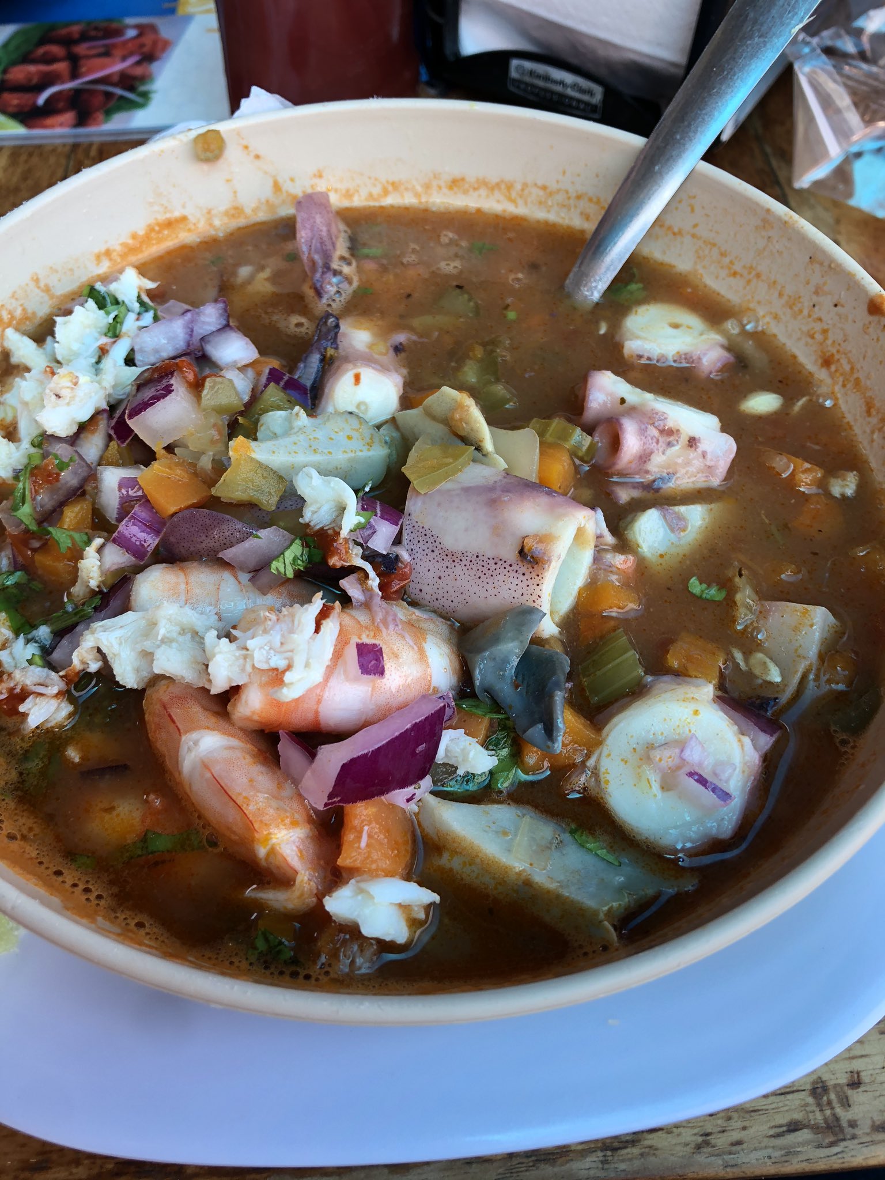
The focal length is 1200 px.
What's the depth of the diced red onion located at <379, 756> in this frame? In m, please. I'd say 0.22 meters.
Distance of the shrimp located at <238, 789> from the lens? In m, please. Approximately 0.22 meters.
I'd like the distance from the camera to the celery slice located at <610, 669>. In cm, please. The depth is 25 centimeters.
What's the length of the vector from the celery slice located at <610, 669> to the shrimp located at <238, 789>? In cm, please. Straight line: 8 centimeters.
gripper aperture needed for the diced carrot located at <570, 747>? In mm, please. Close to 12 millimeters.
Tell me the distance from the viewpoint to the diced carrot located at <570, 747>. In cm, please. The camera is 24 centimeters from the diced carrot located at <570, 747>.
